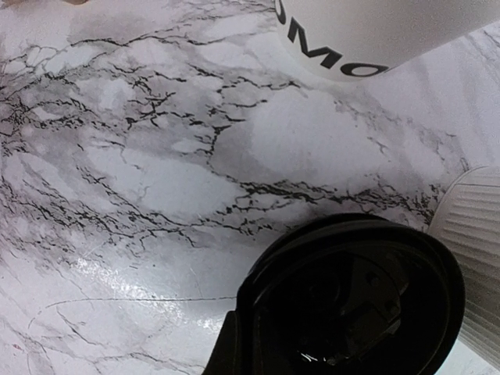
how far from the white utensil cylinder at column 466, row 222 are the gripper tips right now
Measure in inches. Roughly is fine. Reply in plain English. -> Straight-line range from the fingertips to the white utensil cylinder at column 466, row 222: 4 in.
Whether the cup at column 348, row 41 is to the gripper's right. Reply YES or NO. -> YES
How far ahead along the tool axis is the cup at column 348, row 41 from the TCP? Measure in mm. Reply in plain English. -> The approach-axis offset between the TCP and the cup at column 348, row 41 is 26 mm.
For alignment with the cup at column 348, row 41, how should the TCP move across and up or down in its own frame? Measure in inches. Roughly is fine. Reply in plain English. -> The in-plane displacement from the gripper axis to the cup at column 348, row 41 amounts to 1 in to the right and 4 in up.
